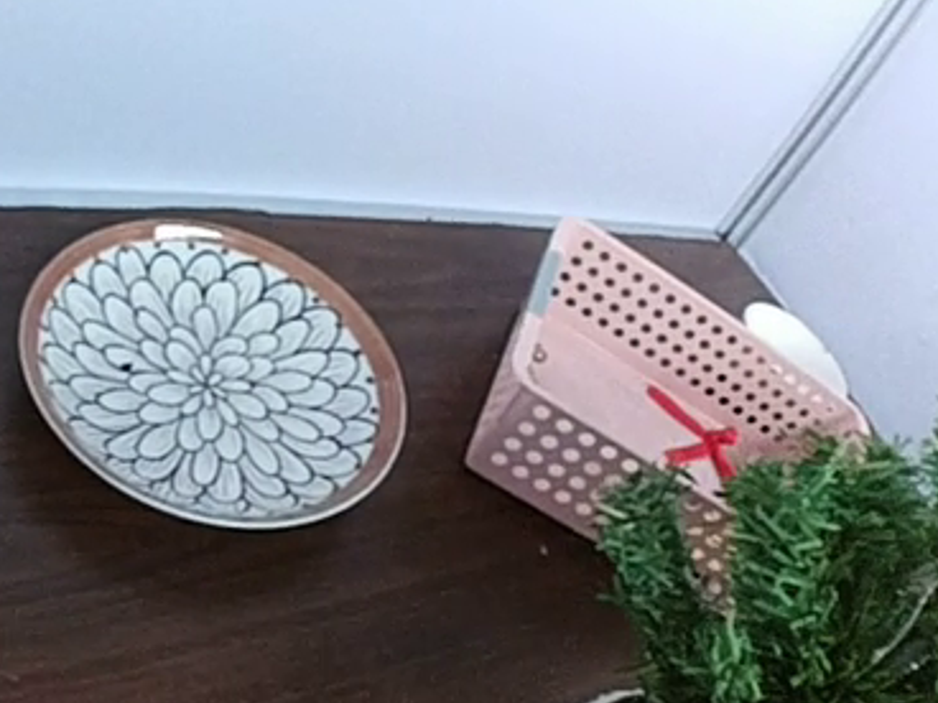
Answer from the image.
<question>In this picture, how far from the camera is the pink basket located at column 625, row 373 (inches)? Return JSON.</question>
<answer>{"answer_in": 24.9}</answer>
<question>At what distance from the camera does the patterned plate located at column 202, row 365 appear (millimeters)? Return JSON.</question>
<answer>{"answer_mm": 463}</answer>
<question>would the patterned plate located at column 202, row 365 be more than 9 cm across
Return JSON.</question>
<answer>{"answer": true}</answer>
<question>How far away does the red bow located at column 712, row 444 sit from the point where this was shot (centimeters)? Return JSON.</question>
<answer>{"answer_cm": 61.4}</answer>
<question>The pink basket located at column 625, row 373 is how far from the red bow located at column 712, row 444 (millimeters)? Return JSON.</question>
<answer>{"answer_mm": 88}</answer>
